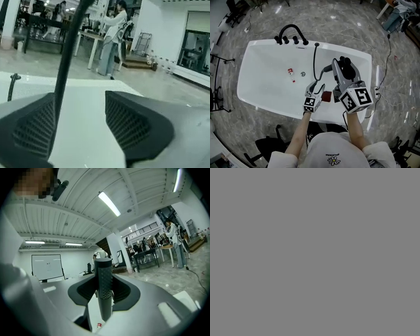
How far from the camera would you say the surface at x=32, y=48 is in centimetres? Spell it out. Two hundred forty-four centimetres
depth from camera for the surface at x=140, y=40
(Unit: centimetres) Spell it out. Five hundred forty-five centimetres
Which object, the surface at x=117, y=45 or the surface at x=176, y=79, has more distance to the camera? The surface at x=176, y=79
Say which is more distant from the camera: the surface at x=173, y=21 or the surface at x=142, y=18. The surface at x=142, y=18
